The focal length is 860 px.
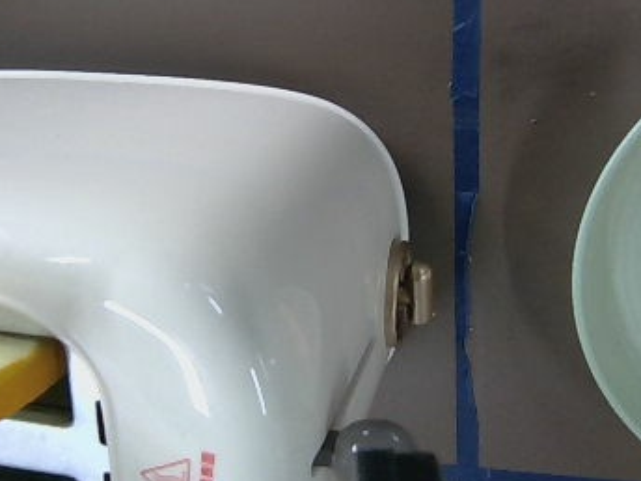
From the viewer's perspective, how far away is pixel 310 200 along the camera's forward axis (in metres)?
0.26

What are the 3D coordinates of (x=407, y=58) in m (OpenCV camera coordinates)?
(0.033, -0.070, 0.327)

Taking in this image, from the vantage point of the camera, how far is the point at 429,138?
33.7 cm

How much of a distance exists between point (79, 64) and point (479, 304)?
0.20 metres

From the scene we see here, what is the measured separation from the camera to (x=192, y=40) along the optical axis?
346 mm

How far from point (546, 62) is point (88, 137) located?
0.544 ft

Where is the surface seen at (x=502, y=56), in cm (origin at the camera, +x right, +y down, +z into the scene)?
(6.8, -6.9, 31.7)

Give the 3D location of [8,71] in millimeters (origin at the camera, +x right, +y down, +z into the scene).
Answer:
(-131, -71, 360)

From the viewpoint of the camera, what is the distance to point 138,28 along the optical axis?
349mm

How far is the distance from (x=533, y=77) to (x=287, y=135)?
0.10 m

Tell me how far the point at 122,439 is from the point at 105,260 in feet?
0.15

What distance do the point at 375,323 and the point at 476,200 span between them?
0.08 meters

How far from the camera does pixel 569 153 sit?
0.33m

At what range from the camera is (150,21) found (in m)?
0.35

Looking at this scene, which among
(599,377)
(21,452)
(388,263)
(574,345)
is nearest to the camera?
(21,452)

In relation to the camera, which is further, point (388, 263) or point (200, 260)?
point (388, 263)

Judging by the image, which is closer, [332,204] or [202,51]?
[332,204]

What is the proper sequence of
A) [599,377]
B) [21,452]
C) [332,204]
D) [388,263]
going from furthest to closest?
[599,377]
[388,263]
[332,204]
[21,452]

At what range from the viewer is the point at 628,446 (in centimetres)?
36.9

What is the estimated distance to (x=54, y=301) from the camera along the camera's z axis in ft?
0.69

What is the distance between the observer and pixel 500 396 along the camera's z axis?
1.232ft

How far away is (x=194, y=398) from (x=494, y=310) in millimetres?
182

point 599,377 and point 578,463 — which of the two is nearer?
point 599,377
